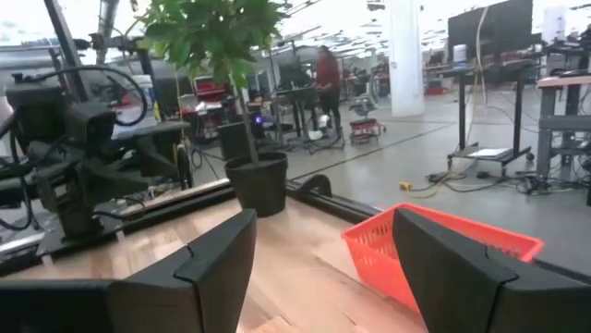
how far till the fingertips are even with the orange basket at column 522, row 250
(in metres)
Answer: 0.128
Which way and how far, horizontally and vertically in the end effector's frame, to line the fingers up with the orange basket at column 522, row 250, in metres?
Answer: 0.191 right; 0.106 down
